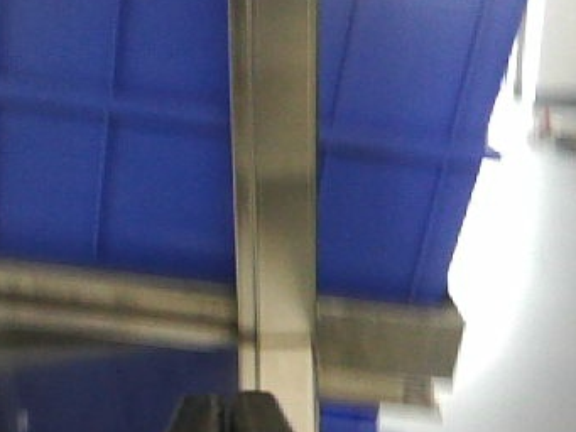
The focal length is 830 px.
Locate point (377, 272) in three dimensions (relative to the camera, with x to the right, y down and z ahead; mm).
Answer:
(84, 53, 789)

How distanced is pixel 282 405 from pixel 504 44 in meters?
0.363

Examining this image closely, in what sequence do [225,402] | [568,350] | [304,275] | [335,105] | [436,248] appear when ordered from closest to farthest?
[225,402], [304,275], [335,105], [436,248], [568,350]

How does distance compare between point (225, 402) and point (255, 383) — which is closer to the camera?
point (225, 402)

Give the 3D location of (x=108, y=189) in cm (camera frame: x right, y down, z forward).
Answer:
(-16.2, -2.4, 74.5)

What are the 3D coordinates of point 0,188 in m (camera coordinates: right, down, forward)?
(-0.263, -0.026, 0.749)

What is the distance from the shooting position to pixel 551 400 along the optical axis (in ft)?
7.853

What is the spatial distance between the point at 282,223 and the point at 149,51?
0.622ft

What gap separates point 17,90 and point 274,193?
240 mm

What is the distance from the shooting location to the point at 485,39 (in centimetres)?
72.9

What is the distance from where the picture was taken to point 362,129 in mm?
738

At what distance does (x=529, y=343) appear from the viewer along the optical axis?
107.61 inches

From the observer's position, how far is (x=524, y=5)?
696 millimetres

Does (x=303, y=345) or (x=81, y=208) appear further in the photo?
(x=81, y=208)

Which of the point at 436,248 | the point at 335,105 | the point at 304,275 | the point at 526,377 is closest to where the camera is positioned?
the point at 304,275

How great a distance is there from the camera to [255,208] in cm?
66.0

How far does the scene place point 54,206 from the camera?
75.2 cm

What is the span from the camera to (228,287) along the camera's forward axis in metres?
0.735

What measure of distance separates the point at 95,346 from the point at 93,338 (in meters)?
0.019

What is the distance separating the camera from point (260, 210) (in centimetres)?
66.1

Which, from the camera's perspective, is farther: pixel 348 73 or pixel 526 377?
pixel 526 377

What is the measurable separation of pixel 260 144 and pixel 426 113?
0.176 m

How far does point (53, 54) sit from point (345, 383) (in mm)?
400
